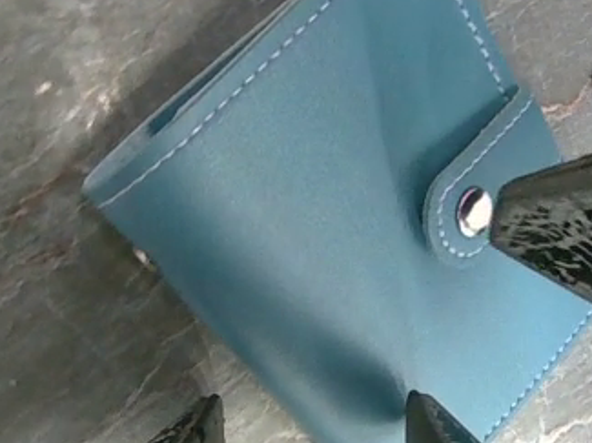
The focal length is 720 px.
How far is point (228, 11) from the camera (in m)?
0.131
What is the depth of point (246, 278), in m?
0.128
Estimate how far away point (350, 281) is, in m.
0.136
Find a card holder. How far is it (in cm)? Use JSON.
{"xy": [306, 194], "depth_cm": 12.7}
